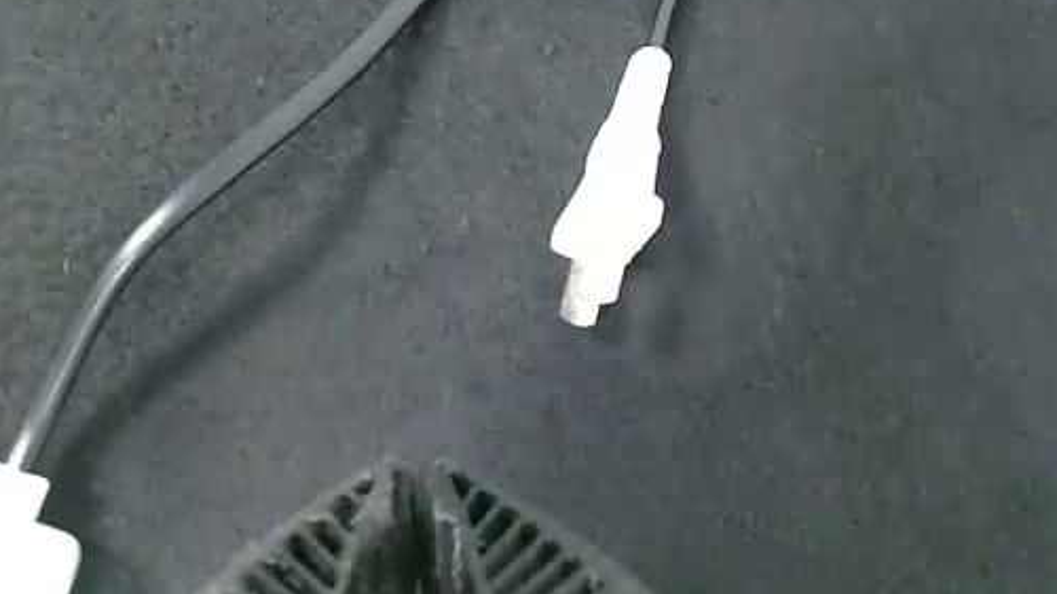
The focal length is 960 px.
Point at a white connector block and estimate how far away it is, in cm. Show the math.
Position in the image: (609, 223)
Opposite edges: (565, 318), (665, 96)
Size in the image = √((665 - 565)² + (318 - 96)²) = 243 px
Actual size ≈ 4.6 cm
Depth = focal length × actual size / size in the image = 960 × 4.6 / 243 = 18.2 cm
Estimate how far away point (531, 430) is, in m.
0.172
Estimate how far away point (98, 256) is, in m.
0.176
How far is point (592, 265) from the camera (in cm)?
16.7
